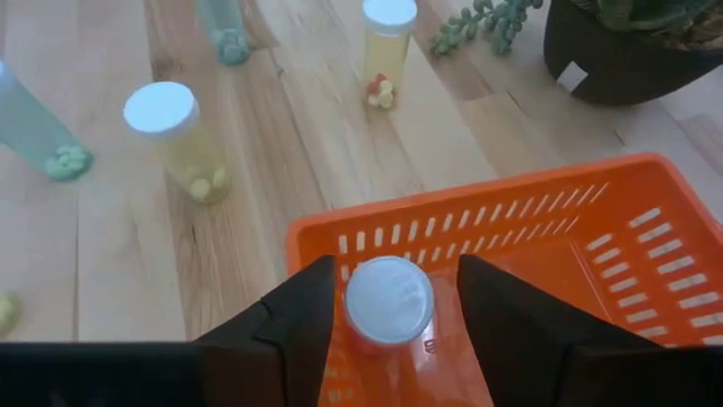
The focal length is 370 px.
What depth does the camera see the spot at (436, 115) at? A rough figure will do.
~0.23 m.

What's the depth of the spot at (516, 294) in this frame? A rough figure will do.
~0.08 m.

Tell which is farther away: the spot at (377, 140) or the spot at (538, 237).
The spot at (377, 140).

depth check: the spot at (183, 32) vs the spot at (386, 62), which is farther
The spot at (183, 32).

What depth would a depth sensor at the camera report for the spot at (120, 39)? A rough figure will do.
~0.25 m.

